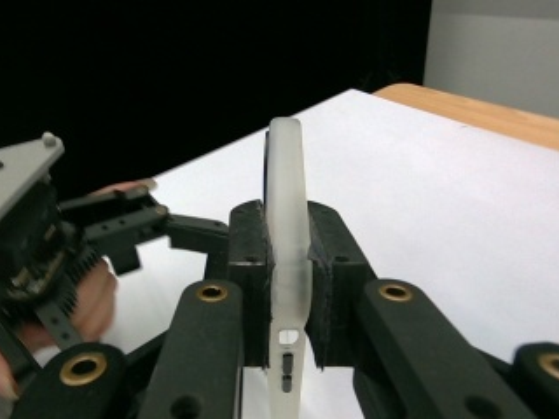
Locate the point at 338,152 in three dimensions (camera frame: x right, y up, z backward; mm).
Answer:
(69, 68, -463)

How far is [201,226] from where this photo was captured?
0.226 meters

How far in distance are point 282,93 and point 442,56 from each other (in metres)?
0.793

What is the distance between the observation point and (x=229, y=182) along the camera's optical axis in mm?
451

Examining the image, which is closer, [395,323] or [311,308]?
[395,323]

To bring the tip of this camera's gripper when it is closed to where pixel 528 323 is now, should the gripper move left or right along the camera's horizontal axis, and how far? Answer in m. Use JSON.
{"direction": "right", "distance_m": 0.159}

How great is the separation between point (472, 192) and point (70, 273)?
1.111 ft

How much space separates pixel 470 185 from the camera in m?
0.373

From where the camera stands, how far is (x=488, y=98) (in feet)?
5.117

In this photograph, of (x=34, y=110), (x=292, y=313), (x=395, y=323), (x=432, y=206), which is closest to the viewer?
(x=395, y=323)

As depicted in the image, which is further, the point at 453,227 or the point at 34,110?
the point at 34,110

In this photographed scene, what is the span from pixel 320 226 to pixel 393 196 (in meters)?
0.303

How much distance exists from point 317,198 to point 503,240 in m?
0.165

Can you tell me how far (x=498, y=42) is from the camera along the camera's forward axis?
1417mm

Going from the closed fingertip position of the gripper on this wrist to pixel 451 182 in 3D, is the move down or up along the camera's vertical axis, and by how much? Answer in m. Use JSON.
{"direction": "up", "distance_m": 0.033}

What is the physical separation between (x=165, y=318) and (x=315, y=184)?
210mm

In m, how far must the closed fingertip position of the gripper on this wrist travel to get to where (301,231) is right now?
0.021

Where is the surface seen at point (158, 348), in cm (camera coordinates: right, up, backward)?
(-2.1, -2.4, -6.5)

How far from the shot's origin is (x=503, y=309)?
26.6 cm

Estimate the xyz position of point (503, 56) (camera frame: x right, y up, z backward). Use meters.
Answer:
(0.803, 0.550, -1.427)

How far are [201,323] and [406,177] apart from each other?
0.371 m

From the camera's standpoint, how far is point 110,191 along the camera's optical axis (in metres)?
0.232

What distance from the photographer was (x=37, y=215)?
17.8 centimetres

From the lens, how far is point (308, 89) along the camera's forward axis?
1.343m

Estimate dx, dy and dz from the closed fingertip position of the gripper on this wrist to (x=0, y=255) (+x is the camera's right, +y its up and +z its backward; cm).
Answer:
(-12.8, -1.5, -5.1)

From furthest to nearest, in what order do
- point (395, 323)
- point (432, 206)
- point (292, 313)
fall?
point (432, 206) → point (292, 313) → point (395, 323)

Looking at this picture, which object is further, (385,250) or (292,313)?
(385,250)
